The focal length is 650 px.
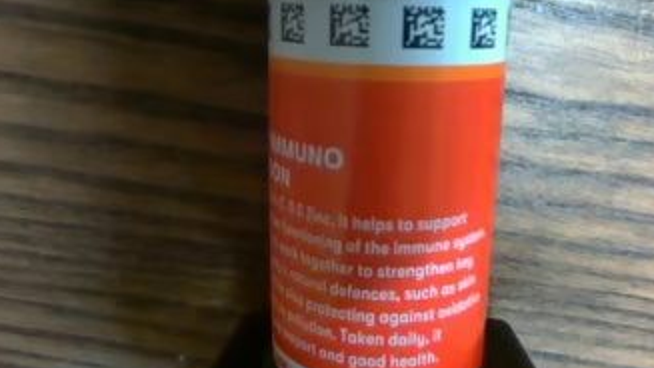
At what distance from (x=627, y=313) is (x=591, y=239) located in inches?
0.54

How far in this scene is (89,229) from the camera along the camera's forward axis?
3.93 inches

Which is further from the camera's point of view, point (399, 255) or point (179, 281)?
point (179, 281)

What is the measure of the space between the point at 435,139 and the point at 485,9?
1.5 cm

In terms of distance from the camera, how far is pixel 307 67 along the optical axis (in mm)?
68

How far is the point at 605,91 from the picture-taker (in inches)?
3.61

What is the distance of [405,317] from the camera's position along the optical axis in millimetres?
71

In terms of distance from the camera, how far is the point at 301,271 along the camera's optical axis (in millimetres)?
74

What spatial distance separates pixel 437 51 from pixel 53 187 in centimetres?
6.3

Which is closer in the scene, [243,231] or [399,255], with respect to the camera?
[399,255]

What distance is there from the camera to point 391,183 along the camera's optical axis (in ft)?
0.22

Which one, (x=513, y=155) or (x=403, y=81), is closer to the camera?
(x=403, y=81)

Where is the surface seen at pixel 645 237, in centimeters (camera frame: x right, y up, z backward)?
(4.9, -0.8, -9.7)

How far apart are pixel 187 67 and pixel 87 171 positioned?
2.1 centimetres

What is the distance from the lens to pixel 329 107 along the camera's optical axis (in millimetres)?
67

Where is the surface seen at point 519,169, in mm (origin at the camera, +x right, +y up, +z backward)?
(29, 2, -95)

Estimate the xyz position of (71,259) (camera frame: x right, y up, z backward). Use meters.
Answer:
(-0.038, -0.011, -0.101)

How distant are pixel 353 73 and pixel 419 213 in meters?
0.02

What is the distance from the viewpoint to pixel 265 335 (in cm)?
8.6

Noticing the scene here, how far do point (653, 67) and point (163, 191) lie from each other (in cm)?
7.4

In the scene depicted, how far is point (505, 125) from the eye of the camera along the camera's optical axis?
9.4cm
